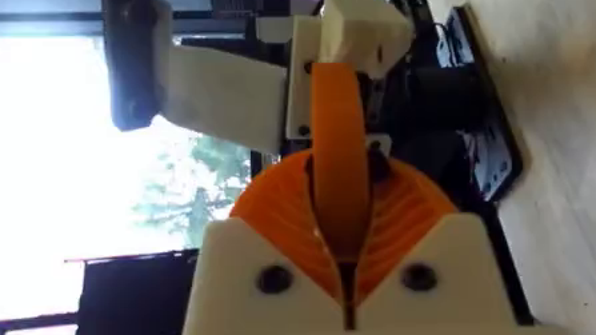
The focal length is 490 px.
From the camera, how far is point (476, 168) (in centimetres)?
46.1

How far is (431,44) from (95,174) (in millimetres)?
2652

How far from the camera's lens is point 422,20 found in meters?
0.633

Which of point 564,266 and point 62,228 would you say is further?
point 62,228

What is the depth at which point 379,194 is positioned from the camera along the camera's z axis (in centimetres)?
17.5

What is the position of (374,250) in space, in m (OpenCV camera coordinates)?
(0.025, 0.027, 0.159)

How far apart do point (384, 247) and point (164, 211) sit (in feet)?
9.085

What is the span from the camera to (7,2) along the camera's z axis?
3.438 metres

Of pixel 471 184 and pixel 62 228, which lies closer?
pixel 471 184

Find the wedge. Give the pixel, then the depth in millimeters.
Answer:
(364, 31), 245 millimeters

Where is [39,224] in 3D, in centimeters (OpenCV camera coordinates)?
(-135.6, 29.9, 269.6)

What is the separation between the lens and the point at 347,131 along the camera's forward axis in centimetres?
18.1

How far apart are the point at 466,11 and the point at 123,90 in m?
0.340

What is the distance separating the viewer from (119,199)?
2.815 m

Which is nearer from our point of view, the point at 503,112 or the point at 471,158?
the point at 503,112

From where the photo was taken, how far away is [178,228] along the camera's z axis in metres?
2.764

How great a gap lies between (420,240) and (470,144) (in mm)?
356

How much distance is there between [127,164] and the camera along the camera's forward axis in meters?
2.935
